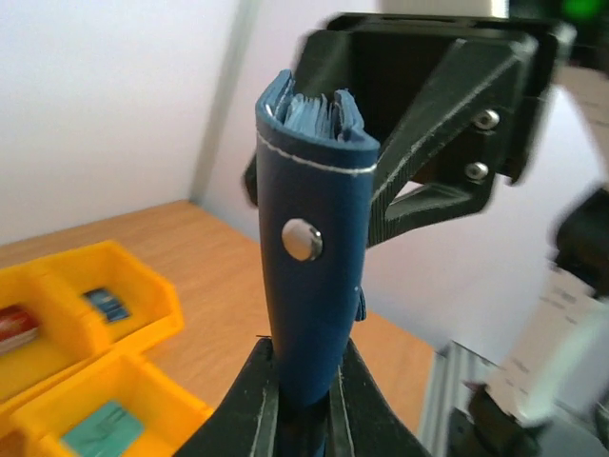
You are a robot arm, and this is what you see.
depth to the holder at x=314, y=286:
5.6 centimeters
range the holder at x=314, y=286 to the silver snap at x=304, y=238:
0.8 centimeters
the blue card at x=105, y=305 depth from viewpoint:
55.6 centimeters
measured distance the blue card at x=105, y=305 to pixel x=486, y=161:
57.1 centimeters
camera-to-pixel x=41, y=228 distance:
65.1 centimeters
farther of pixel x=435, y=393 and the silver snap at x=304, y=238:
pixel x=435, y=393
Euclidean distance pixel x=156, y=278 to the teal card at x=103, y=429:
20.1 centimeters
